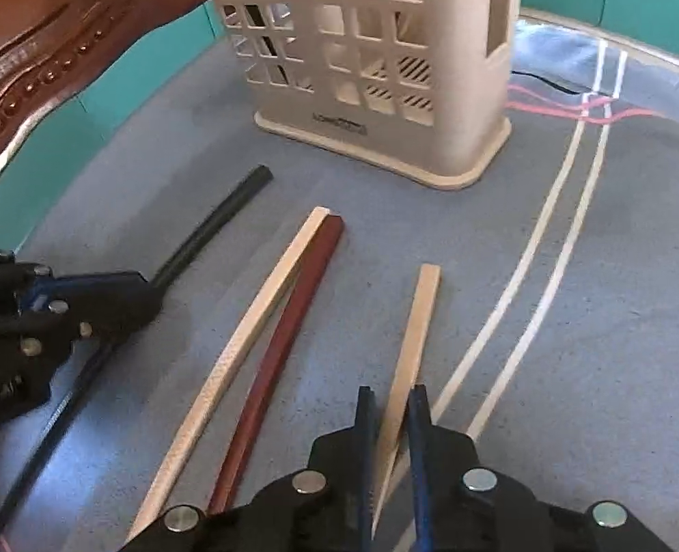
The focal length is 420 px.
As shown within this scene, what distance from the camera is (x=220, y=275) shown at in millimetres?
170

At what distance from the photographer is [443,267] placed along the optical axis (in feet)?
0.496

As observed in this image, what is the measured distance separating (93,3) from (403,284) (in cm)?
23.6

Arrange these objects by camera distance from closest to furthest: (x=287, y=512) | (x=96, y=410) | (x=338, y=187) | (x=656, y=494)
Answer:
(x=287, y=512) → (x=656, y=494) → (x=96, y=410) → (x=338, y=187)

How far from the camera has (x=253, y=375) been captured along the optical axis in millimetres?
143

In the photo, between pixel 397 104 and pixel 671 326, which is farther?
pixel 397 104

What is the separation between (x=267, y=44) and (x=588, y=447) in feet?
0.685

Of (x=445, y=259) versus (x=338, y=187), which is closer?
(x=445, y=259)

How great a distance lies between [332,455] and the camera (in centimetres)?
8.7

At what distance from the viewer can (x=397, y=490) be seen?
0.112 m

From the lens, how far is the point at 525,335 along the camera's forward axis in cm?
12.9

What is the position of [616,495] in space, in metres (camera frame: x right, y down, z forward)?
(0.080, 0.065, 0.092)

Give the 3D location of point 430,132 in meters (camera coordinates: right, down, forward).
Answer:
(0.034, -0.057, 0.155)

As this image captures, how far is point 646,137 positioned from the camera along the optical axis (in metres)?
0.150

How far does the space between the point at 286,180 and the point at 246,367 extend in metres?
0.092

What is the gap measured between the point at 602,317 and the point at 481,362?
0.046m

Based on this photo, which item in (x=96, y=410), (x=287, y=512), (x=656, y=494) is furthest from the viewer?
(x=96, y=410)

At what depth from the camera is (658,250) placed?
0.125 metres

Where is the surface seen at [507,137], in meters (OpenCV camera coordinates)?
(0.079, -0.068, 0.183)

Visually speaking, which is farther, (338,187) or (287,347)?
(338,187)

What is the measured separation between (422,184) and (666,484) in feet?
0.495

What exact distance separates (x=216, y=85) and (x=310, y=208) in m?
0.119

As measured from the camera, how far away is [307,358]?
0.142 metres
